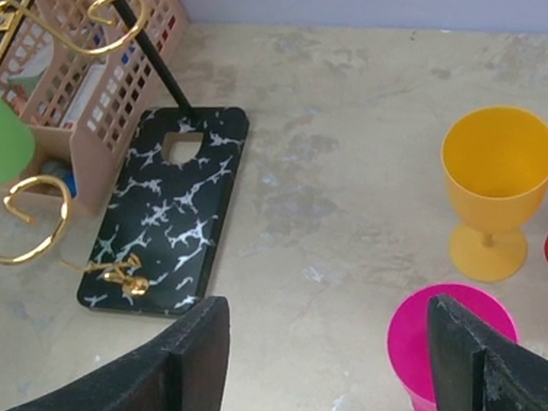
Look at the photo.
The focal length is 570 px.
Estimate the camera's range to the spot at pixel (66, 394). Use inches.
roughly 3.5 inches
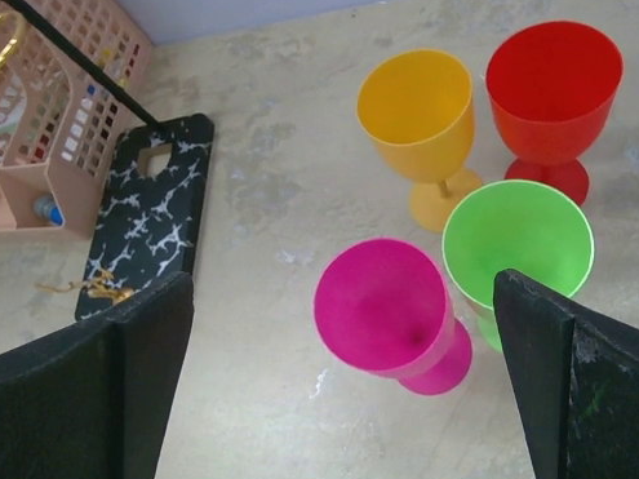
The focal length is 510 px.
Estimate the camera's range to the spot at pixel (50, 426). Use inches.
roughly 3.2 inches
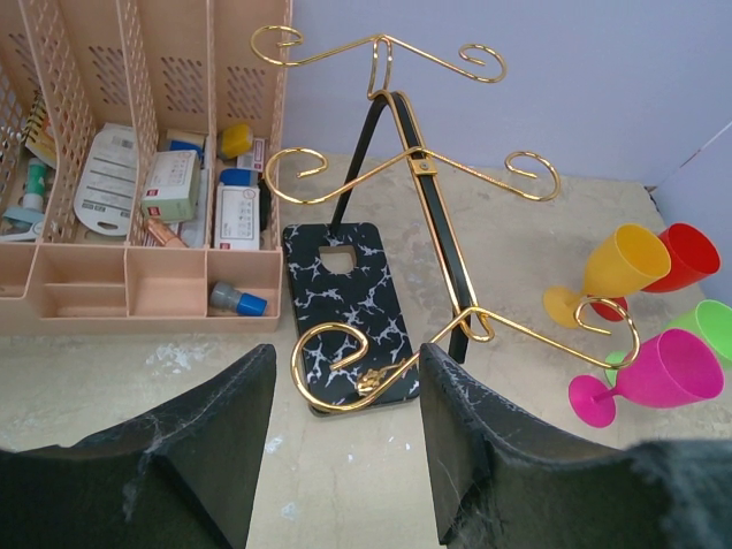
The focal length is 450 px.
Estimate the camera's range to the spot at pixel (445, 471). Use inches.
roughly 4.0 inches
